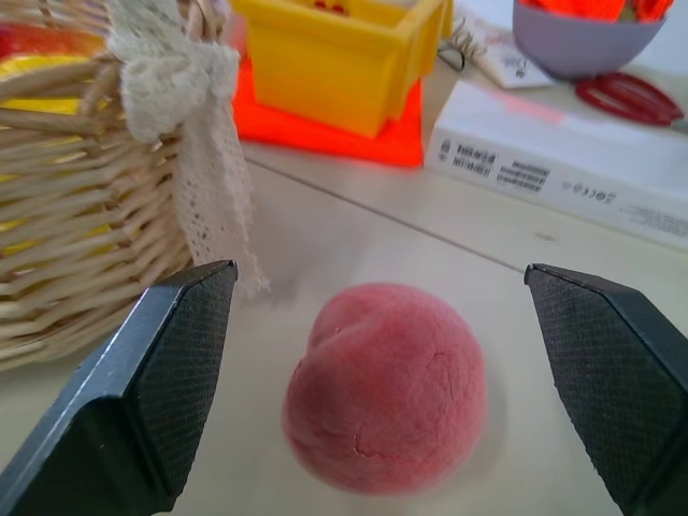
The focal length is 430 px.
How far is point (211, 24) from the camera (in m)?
0.15
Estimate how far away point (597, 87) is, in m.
0.40
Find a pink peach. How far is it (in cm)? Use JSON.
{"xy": [386, 386], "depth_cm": 12.0}
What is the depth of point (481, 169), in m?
0.28
